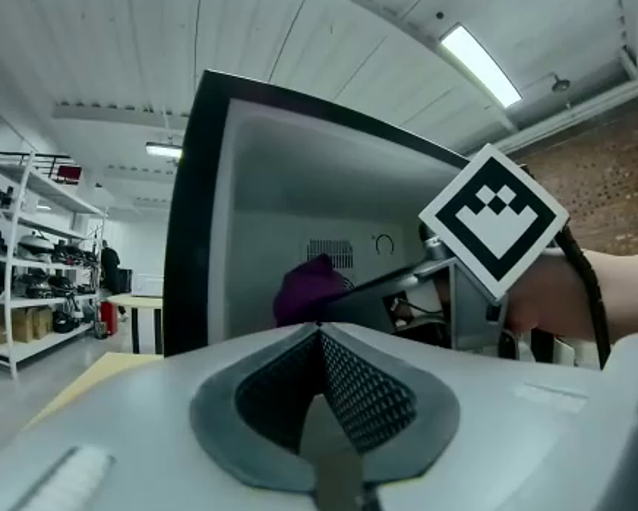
(1) Straight-line distance, the point at (275, 336) to the point at (391, 103), in millimeters? Number only.
Solution: 2760
(2) Does the camera see the point at (419, 59) at a greater distance than the point at (419, 44)? Yes or no?
Solution: Yes.
(3) What's the as-the-crow-flies distance from the point at (353, 356) to the point at (196, 264), in millimeters? Number only.
Solution: 83
(4) Which is closer to the camera if you compare the point at (353, 356) and the point at (391, 103)?
Solution: point at (353, 356)
(5) Which is closer to the camera if you compare the point at (141, 138) and the point at (275, 336)?
Solution: point at (275, 336)
